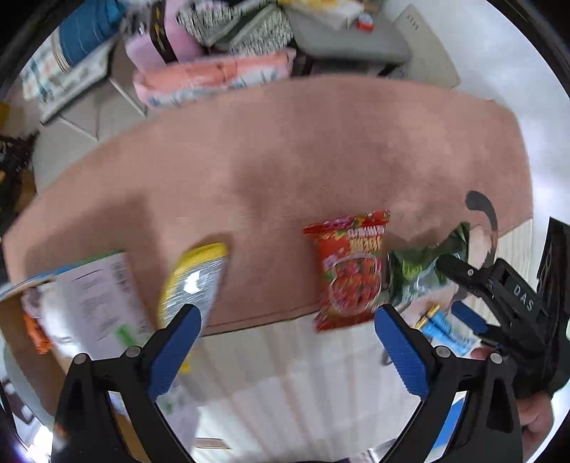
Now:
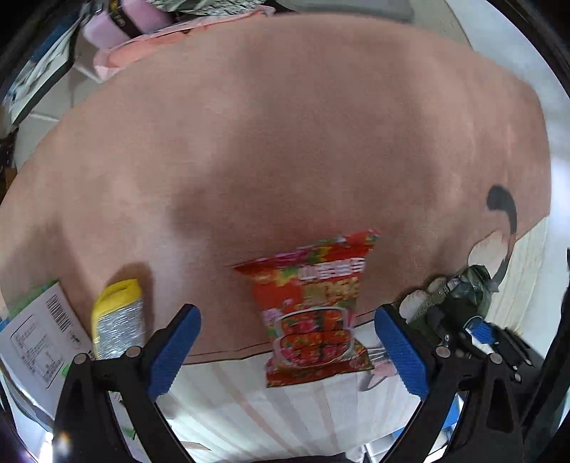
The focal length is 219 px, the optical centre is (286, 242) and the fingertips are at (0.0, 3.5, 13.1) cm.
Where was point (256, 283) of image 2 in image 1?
[320, 239]
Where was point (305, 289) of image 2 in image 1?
[351, 242]
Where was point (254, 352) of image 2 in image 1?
[304, 312]
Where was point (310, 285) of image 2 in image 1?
[354, 240]
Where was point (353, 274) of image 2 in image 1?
[378, 235]
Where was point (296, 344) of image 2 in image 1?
[344, 286]
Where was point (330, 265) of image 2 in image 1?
[364, 229]
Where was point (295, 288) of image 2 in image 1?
[345, 241]
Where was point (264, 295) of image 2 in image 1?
[326, 247]
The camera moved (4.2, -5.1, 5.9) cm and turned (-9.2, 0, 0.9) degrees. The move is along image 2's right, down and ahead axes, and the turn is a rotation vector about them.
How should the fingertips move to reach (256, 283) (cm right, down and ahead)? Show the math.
Match in image 1: (320, 239)
Lens distortion: small
Without the rotation = (320, 239) rotated by (9.2, 0, -0.9) degrees = (320, 203)
Disparity in y = 203 - 283 = -80 px
Pixels from centre = 203 - 242 = -39 px
Depth = (focal length · move down - pixels from centre · move ahead) / disparity = (219 · (-5.1) - (-39) · 5.9) / (-80) = (-1116.9 - (-230.1)) / (-80) = -886.8 / (-80) = 11.1 cm
Right of the camera = (x - centre x) · depth / focal length = (256 - 286) · 11.1 / 219 = -1.5 cm
Down from the camera = (y - centre y) · depth / focal length = (283 - 242) · 11.1 / 219 = 2.1 cm
Offset = (right, down, depth) - fingertips = (-1.5, 2.1, 11.1) - (0.0, 3.5, 13.1) = (-1.5, -1.4, -2.0) cm
If I closed now, would that point be between the fingertips? no
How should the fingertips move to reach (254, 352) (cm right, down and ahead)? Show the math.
Match in image 1: (304, 312)
Lens distortion: too large to triangulate
Estimated depth ≈ 14.9 cm
Right of the camera ≈ -2.4 cm
Down from the camera ≈ 8.3 cm
Offset = (right, down, depth) - fingertips = (-2.4, 8.3, 14.9) - (0.0, 3.5, 13.1) = (-2.4, 4.8, 1.8) cm
If I closed now, would that point be between the fingertips? no
